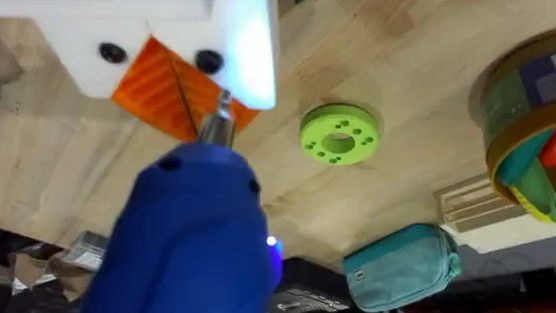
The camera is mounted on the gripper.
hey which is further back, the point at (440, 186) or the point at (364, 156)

The point at (440, 186)

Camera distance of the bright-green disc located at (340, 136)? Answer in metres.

0.428 m

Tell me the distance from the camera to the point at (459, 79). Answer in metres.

0.347 m

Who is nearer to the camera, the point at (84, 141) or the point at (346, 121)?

The point at (346, 121)

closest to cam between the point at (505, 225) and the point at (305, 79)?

The point at (305, 79)

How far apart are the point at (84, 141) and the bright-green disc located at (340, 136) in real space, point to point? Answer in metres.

0.344 m

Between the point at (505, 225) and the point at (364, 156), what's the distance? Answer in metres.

0.207 m

